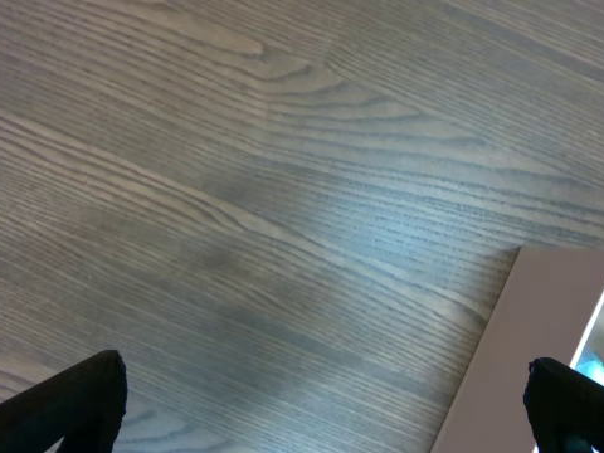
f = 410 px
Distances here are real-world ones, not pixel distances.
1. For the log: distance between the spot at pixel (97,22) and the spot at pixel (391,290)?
around 0.300m
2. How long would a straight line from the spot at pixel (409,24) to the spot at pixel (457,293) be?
around 0.212m
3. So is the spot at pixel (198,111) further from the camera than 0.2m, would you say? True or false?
true
